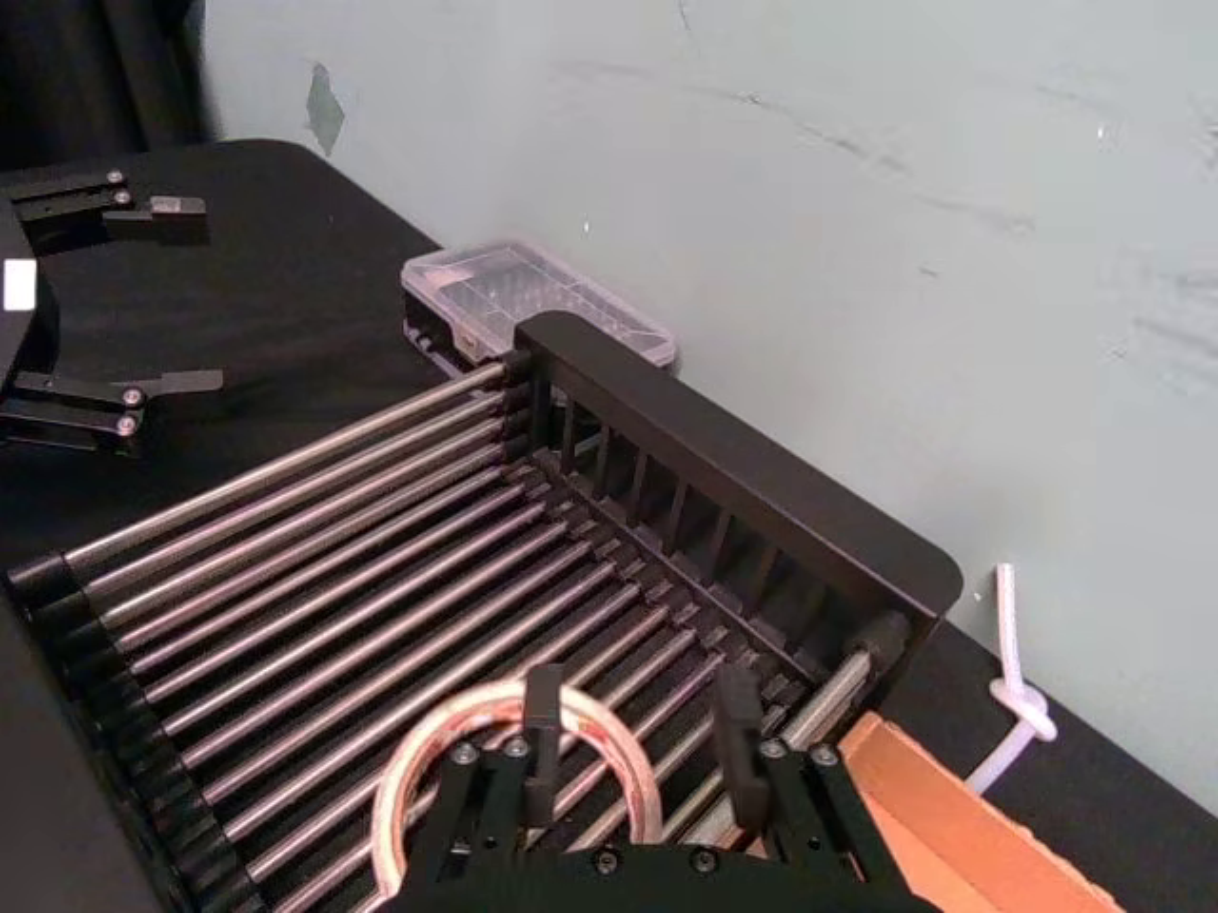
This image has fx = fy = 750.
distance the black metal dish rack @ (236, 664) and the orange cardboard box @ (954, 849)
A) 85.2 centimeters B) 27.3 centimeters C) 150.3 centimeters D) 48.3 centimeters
B
